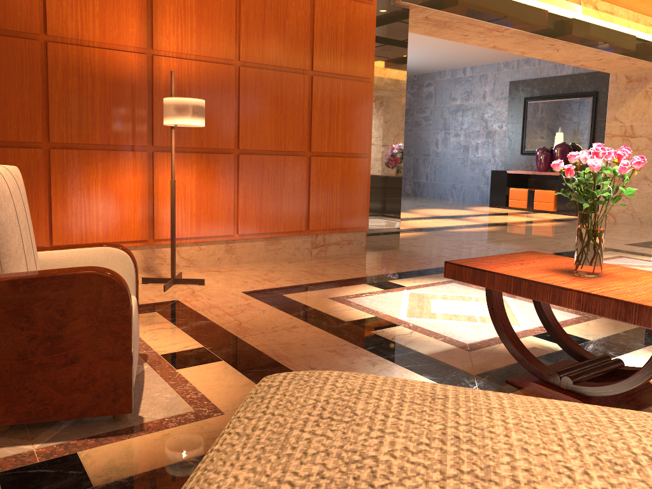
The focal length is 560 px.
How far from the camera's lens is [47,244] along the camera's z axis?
441cm

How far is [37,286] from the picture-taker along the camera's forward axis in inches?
78.7

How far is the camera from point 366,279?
15.9ft

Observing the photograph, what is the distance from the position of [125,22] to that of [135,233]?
173 cm

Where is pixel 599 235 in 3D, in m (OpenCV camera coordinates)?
(1.20, 0.06, 2.48)

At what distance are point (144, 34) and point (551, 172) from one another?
9941 millimetres

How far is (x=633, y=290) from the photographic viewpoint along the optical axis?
227 centimetres

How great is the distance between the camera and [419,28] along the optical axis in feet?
24.0

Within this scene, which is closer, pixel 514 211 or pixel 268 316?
pixel 268 316

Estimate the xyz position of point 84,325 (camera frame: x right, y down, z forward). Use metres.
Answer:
(-0.88, 0.38, 2.06)

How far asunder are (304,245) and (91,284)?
384 centimetres

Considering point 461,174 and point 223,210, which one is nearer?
point 223,210

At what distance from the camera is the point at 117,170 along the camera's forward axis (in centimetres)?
464

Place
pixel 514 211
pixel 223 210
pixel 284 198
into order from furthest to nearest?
pixel 514 211
pixel 284 198
pixel 223 210

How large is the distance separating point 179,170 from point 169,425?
3.12 metres

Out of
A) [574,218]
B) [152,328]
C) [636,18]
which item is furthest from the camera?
[574,218]

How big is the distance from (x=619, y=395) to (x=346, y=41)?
436 cm

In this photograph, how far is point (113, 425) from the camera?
7.04 feet

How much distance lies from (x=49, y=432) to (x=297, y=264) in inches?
137

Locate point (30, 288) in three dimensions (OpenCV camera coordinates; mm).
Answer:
(-1044, 234, 1995)

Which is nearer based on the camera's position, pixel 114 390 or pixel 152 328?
pixel 114 390

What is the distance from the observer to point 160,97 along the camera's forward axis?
15.7ft

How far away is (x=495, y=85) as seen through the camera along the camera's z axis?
13872 mm
